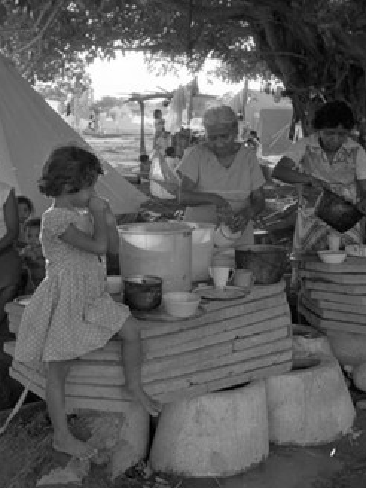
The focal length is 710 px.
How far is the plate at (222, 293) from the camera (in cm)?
322.9
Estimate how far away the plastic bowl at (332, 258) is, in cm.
402.3
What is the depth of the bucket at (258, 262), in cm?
346.1
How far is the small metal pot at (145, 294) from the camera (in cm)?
292.4
